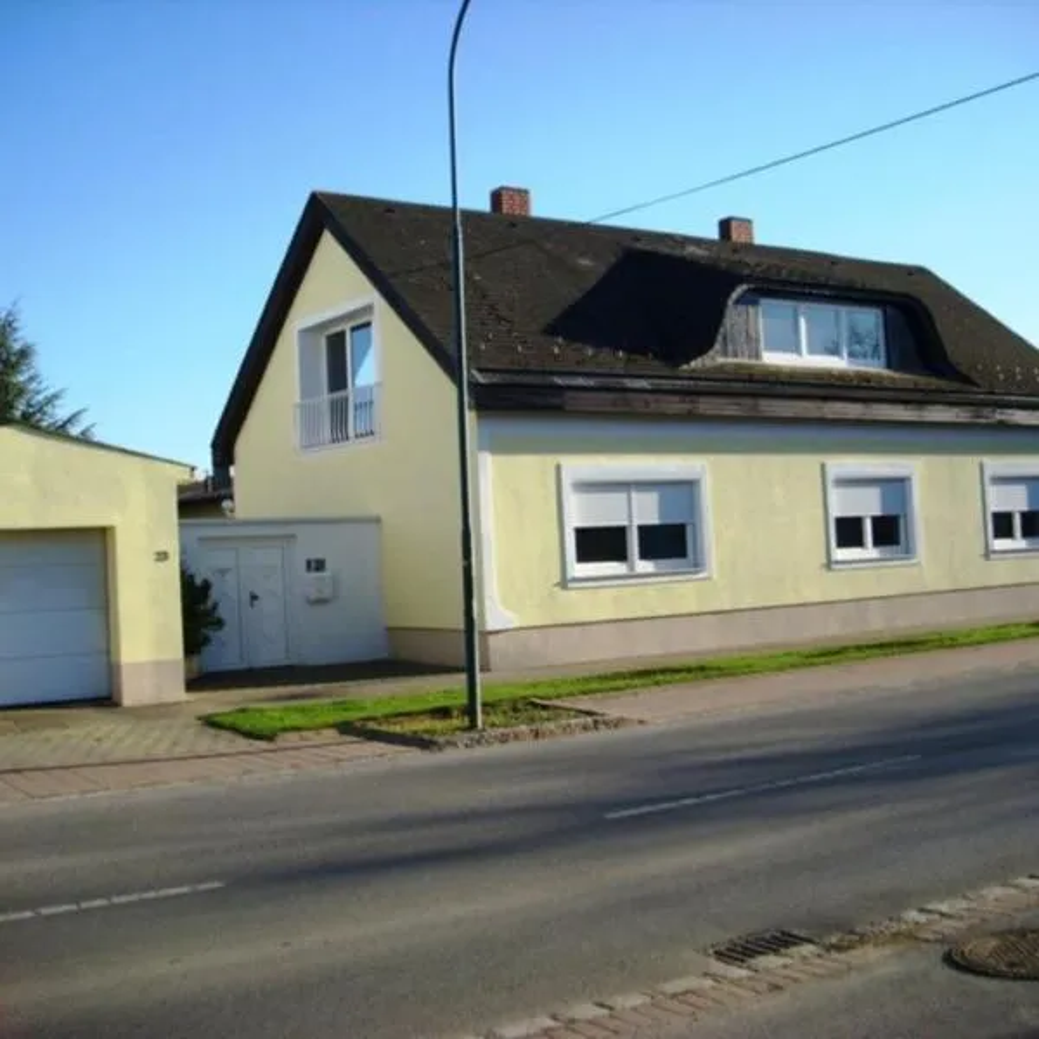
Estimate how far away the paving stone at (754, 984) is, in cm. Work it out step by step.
Edges: (733, 985), (783, 987)
Actual span ≈ 19.9 cm
Apparent span = √((783 − 733)² + (987 − 985)²) = 50 px
Focal length ≈ 1370 px
Depth = focal length × actual span ÷ apparent span = 1370 × 19.9 ÷ 50 = 545.3 cm
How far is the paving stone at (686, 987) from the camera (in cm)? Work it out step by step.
Edges: (658, 991), (712, 980)
Actual span ≈ 22.0 cm
Apparent span = √((712 − 658)² + (991 − 980)²) = 55 px
Depth = focal length × actual span ÷ apparent span = 1370 × 22.0 ÷ 55 = 548.0 cm
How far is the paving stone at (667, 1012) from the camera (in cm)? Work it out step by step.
Edges: (647, 1014), (691, 1014)
Actual span ≈ 16.6 cm
Apparent span = 691 − 647 = 44 px
Depth = focal length × actual span ÷ apparent span = 1370 × 16.6 ÷ 44 = 516.9 cm
